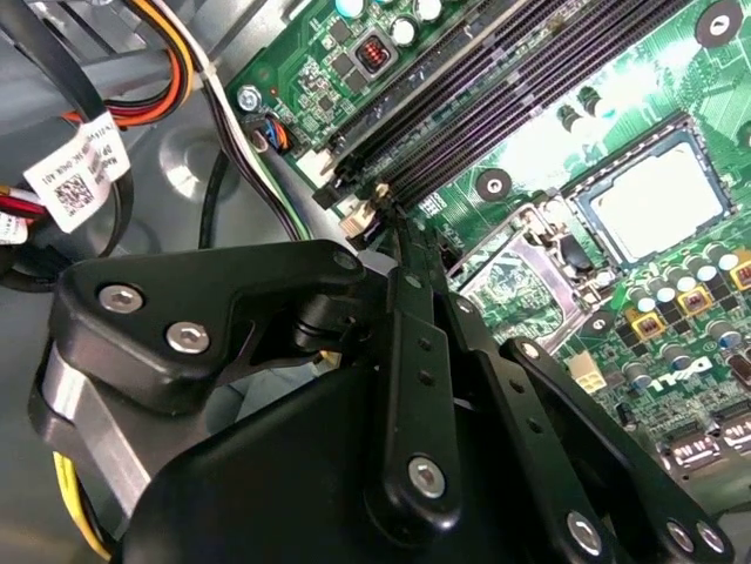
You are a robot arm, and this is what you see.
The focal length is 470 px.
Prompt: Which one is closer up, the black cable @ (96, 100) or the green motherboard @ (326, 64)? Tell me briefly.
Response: The black cable is closest.

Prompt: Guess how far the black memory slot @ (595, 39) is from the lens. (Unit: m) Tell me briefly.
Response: 0.132m, roughly.

